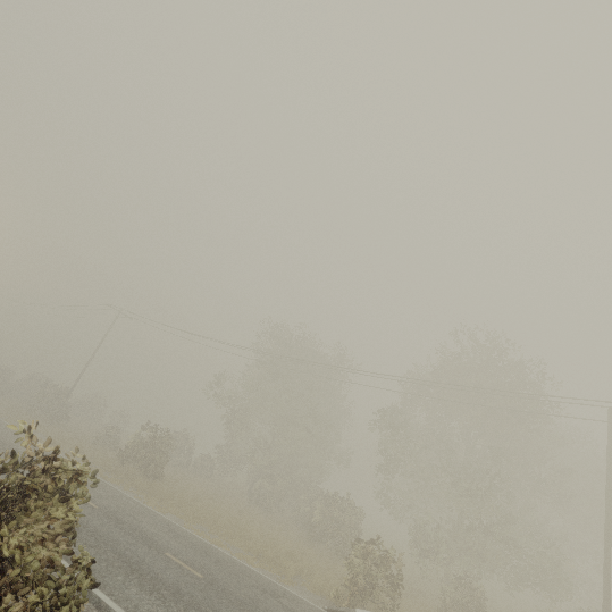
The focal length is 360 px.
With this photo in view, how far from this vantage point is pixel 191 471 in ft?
109

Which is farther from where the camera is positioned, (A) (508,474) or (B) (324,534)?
(A) (508,474)

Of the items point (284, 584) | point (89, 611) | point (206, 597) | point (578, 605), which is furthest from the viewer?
point (578, 605)

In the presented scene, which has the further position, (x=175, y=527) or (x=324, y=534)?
(x=324, y=534)

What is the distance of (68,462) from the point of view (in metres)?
6.28

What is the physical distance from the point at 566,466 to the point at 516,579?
15.9 meters

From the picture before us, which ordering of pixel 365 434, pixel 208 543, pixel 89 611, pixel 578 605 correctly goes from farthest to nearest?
1. pixel 365 434
2. pixel 578 605
3. pixel 208 543
4. pixel 89 611

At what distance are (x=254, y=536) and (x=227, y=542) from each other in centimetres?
267

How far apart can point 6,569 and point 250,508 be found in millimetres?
21913

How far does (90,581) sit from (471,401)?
2475cm

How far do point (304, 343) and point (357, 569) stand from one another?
20.8 m

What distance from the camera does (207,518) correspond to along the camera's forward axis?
63.1 feet

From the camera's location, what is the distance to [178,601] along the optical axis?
9557 mm

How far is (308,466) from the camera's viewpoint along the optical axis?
32.6 metres

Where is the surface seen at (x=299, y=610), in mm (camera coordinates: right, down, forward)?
(-216, 10209, 11777)

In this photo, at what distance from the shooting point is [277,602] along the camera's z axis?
11.7m

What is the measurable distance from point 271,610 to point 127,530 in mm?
6015

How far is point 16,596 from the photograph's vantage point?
534cm

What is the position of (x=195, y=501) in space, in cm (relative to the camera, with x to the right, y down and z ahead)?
(-682, 1230, 2225)

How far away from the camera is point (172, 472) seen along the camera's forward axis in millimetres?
28407

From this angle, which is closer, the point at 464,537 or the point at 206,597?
the point at 206,597
